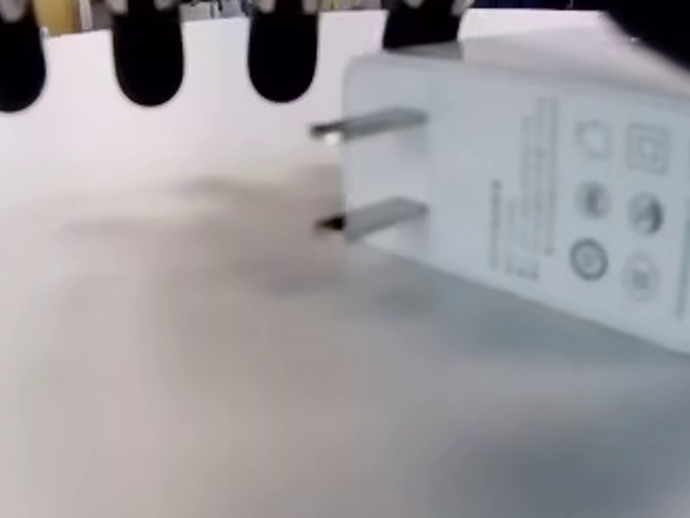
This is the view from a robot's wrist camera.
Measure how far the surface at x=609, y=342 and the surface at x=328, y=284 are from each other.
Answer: 38 mm
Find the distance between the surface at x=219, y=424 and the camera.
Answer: 84 mm
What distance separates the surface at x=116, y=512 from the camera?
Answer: 71 mm
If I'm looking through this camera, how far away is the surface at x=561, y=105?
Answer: 98 mm
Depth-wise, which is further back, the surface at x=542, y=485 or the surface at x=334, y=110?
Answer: the surface at x=334, y=110
